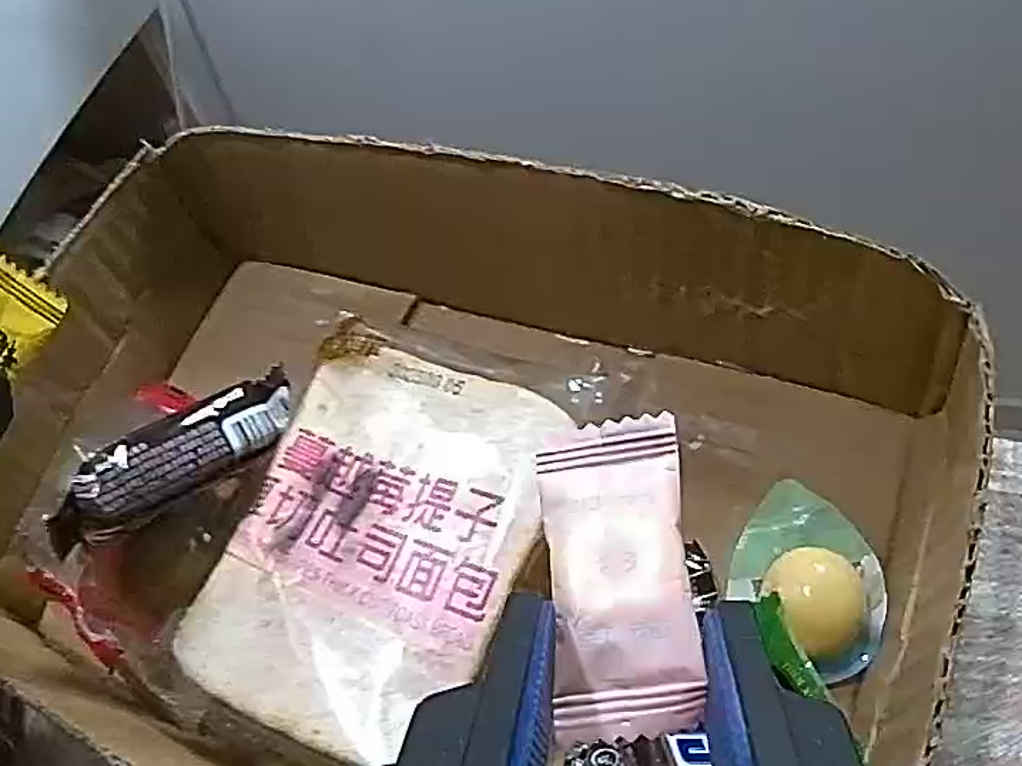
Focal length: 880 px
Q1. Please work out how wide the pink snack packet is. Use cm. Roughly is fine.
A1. Maybe 2 centimeters.

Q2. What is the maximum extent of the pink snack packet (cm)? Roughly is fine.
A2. It's 5 centimeters long.

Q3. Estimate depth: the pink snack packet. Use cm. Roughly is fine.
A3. About 12 centimeters from the camera.

